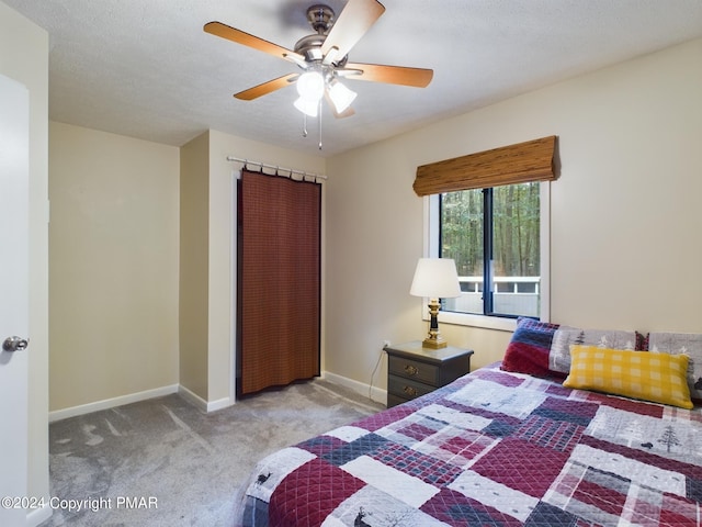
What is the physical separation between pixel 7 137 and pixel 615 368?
2923 millimetres

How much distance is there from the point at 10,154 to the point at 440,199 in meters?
2.74

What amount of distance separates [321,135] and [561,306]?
7.73 feet

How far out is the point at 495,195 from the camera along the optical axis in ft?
9.38

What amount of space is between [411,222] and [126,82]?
7.52ft

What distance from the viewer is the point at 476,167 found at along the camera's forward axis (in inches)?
108

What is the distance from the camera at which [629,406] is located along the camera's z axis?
1629 mm

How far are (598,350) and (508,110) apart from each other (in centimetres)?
170

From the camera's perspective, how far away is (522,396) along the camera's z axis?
178 centimetres

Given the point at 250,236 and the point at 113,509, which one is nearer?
the point at 113,509

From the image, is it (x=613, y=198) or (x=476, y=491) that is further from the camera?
(x=613, y=198)

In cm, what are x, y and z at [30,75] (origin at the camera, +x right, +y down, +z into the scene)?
(-157, -92, 181)

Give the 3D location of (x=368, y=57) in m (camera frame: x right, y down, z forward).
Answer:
(0.10, -1.15, 2.07)

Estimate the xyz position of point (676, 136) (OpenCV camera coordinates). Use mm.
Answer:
(1715, -668, 1951)

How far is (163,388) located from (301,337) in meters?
1.41

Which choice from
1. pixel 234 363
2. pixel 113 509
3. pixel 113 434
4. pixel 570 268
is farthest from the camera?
pixel 234 363

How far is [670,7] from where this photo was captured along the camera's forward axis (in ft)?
5.40

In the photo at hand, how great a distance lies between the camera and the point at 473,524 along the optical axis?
91 centimetres

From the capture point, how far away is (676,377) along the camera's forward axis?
65.7 inches

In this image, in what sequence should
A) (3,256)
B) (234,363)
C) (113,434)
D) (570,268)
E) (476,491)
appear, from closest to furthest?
1. (476,491)
2. (3,256)
3. (570,268)
4. (113,434)
5. (234,363)

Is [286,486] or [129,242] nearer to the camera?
[286,486]

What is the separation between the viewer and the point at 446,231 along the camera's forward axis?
3.17 metres

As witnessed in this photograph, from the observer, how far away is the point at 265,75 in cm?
227
